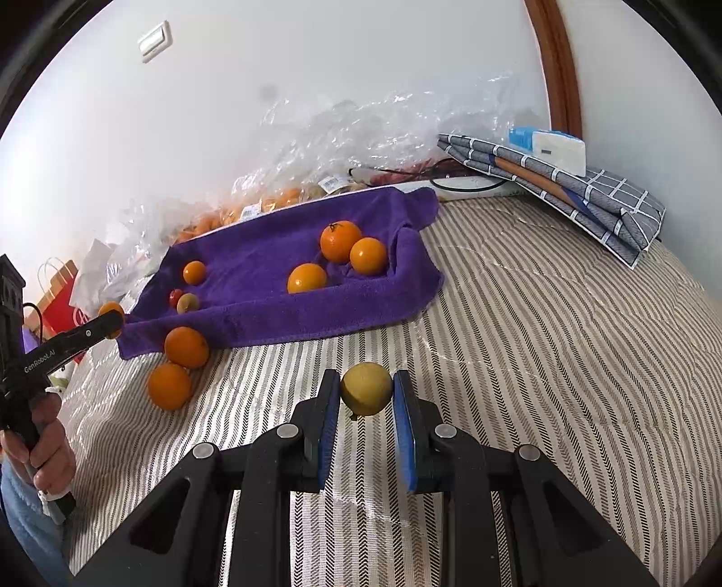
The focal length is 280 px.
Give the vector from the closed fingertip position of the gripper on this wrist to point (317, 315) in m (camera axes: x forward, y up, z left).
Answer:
(0.064, 0.031, 0.035)

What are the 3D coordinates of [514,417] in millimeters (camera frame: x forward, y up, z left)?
(126, -59, -79)

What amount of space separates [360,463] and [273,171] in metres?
0.49

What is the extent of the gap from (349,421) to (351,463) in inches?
1.06

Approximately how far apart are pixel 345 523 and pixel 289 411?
0.263 ft

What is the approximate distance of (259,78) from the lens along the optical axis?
1.191 ft

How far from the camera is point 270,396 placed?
6.82 inches

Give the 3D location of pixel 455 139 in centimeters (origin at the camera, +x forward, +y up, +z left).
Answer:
(32.2, 23.2, -12.4)

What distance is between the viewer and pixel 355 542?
0.10m

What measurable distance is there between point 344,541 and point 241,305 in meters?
0.17

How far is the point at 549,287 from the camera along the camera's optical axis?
190 mm

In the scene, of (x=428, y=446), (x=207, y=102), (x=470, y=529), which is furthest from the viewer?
(x=207, y=102)

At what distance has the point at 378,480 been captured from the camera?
0.387ft

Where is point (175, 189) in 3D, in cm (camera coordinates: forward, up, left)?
(48.3, 26.8, 43.5)

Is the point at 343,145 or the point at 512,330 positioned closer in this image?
the point at 512,330

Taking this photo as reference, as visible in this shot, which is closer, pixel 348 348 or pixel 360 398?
pixel 360 398

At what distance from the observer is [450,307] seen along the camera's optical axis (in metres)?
0.20

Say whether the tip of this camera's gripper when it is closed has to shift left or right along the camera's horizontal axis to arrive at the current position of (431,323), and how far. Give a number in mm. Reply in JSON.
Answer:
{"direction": "right", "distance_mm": 45}

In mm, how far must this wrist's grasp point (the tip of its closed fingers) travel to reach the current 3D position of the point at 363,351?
59

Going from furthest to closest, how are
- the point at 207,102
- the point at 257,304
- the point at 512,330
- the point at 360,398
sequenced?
the point at 207,102 > the point at 257,304 > the point at 512,330 > the point at 360,398

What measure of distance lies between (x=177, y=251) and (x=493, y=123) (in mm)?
572

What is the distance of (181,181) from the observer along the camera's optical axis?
47.4cm

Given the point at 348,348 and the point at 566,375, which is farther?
the point at 348,348

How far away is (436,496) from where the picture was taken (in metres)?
0.10

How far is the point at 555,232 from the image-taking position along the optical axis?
0.811 ft

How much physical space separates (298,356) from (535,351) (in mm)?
163

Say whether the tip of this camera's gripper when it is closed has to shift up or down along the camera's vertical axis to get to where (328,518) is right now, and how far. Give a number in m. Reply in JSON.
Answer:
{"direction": "down", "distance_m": 0.066}
